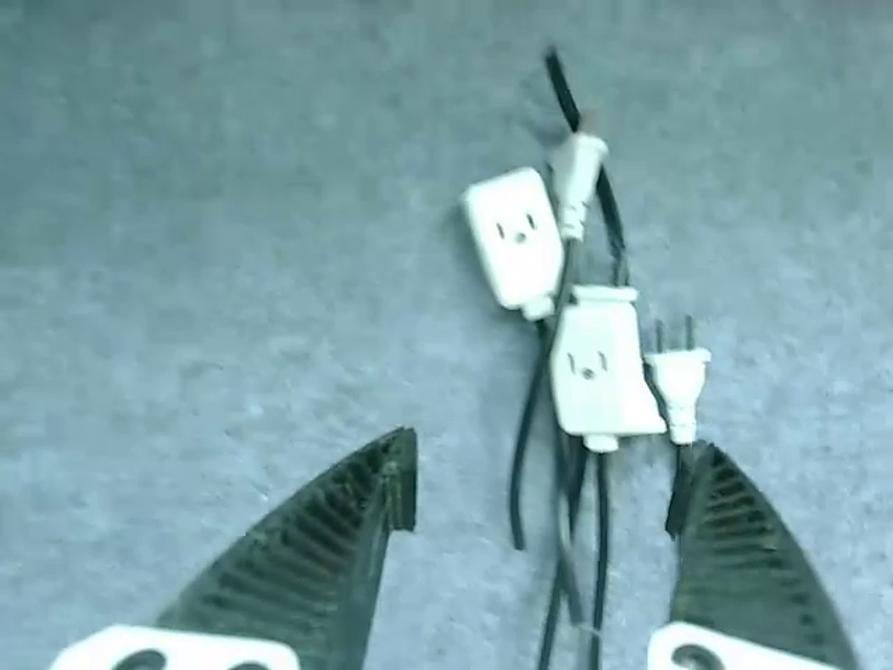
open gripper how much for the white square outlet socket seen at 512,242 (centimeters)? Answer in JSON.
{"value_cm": 3.1}

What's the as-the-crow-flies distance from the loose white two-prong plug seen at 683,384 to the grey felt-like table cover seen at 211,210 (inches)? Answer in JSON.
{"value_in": 7.7}

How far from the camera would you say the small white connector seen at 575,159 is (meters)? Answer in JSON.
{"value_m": 0.239}

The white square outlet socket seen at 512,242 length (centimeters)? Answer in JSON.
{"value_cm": 5.6}

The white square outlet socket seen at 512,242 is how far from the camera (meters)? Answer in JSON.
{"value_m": 0.235}

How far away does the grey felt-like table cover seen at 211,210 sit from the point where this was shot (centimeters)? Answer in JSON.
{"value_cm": 24.7}

